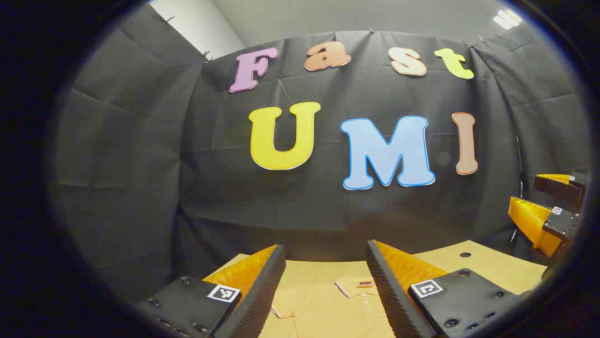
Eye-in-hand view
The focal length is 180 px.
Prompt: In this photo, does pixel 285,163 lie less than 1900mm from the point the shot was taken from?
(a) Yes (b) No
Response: a

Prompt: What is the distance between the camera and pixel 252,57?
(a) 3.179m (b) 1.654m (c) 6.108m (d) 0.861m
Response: d

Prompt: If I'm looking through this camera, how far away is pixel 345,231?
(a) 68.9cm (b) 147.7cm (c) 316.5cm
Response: a

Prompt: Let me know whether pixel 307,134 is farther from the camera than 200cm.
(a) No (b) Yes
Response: a

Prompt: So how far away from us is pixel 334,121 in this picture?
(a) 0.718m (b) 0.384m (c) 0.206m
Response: a

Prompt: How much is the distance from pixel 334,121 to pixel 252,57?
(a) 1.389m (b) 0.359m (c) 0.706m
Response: c

